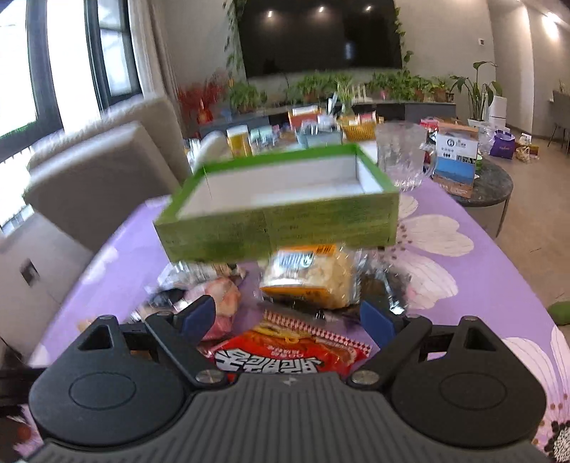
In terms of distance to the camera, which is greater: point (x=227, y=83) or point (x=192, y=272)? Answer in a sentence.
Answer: That's point (x=227, y=83).
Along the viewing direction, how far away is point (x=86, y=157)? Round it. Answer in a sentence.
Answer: I'd say 51 centimetres.
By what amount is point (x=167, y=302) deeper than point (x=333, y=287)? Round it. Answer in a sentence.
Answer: Depth difference is 3 centimetres.
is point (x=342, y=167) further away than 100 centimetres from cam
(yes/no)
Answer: no
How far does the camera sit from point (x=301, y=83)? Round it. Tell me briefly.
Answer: Looks like 219 centimetres.
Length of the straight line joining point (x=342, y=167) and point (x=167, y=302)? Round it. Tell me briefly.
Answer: Roughly 35 centimetres in a straight line.
